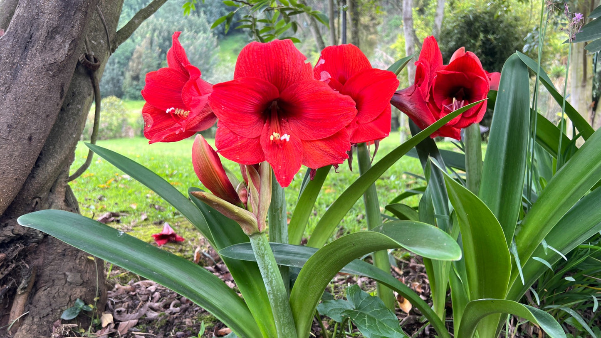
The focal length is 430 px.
Of the thick flower stem located at [374, 223] and the red amaryllis flower located at [280, 112], the one sitting further away is the thick flower stem.
Comparing how far the red flower petal located at [273, 63] and the green strap-shaped leaf located at [508, 147] are from the camera, the nearer is the red flower petal.
The depth of pixel [50, 202] exceeds that of pixel [267, 106] by 30.3 centimeters.
The distance from the camera to pixel [9, 124] is 65.8 centimeters.
The range from the camera to pixel [302, 84] is 43.1 centimeters.
In the real scene, the red flower petal located at [273, 63] and pixel [9, 124] are separated by 48.2 centimeters, point to point.
The actual distance between the red amaryllis flower located at [280, 112] and pixel [302, 84] is close to 4.4 centimeters.
